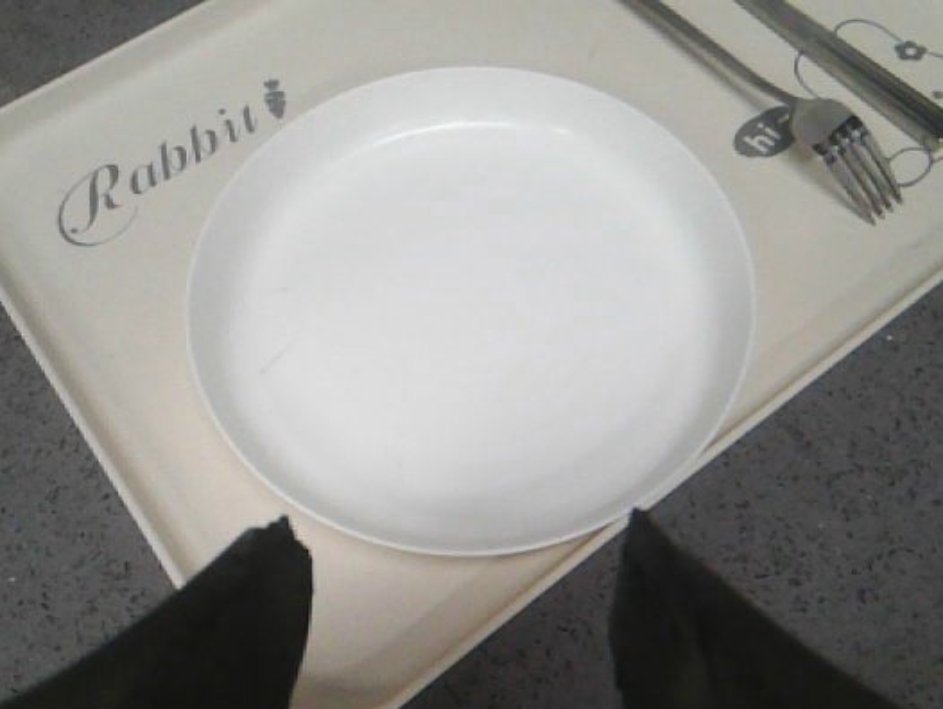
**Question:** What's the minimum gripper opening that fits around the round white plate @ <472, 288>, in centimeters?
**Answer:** around 18.2cm

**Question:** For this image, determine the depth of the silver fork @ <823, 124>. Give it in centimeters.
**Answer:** around 32.1cm

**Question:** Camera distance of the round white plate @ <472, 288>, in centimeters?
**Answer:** around 30.6cm

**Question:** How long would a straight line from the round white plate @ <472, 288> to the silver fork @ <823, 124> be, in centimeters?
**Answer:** around 14.2cm

